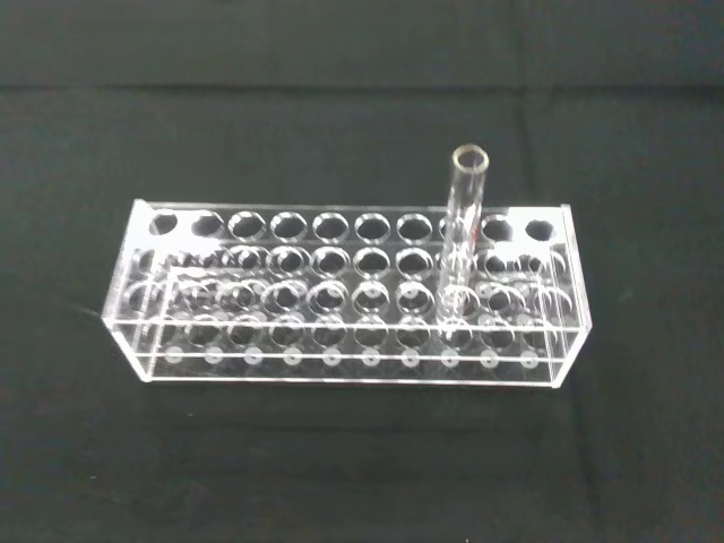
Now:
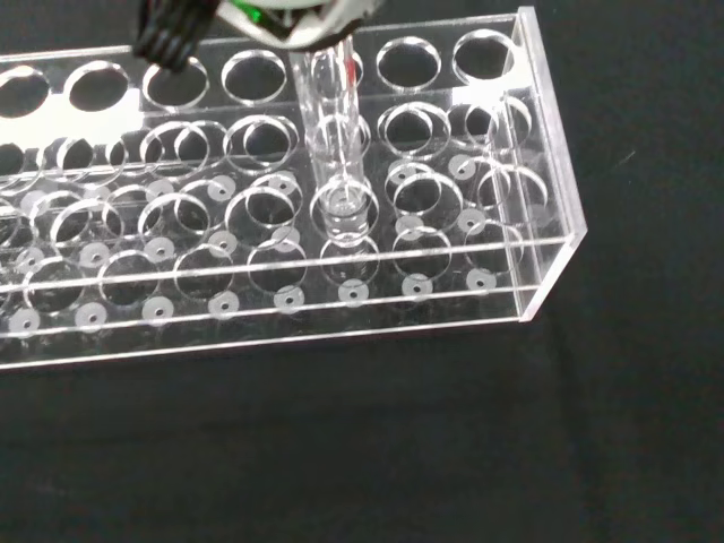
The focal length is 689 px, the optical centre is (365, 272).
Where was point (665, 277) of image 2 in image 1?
[644, 370]
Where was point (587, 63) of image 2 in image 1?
[602, 235]
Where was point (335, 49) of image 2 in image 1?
[468, 221]
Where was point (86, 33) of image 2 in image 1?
[289, 187]
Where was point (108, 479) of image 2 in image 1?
[297, 451]
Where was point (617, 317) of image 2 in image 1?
[612, 390]
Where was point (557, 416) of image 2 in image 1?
[571, 445]
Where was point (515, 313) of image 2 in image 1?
[549, 380]
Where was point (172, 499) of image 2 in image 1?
[335, 467]
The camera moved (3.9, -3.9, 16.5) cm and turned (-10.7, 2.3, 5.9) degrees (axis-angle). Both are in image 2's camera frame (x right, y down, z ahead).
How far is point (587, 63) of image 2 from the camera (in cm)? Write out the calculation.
In image 1: (602, 235)
Lens distortion: small
Without the rotation = (602, 235) rotated by (10.7, -2.3, -5.9) degrees = (566, 81)
Disparity in x = 566 - 587 = -21 px
Pixels from centre = 566 - 365 = 201 px
Depth = (focal length * move right - pixels from centre * move ahead) / disparity = (689 * 3.9 - 201 * 16.5) / (-21) = (2687.1 - 3316.5) / (-21) = -629.4 / (-21) = 30.0 cm
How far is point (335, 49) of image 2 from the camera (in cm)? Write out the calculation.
In image 1: (468, 221)
Lens distortion: small
Without the rotation = (468, 221) rotated by (10.7, -2.3, -5.9) degrees = (430, 80)
Disparity in x = 430 - 335 = 95 px
Pixels from centre = 430 - 365 = 65 px
Depth = (focal length * move right - pixels from centre * move ahead) / disparity = (689 * 3.9 - 65 * 16.5) / 95 = (2687.1 - 1072.5) / 95 = 1614.6 / 95 = 17.0 cm
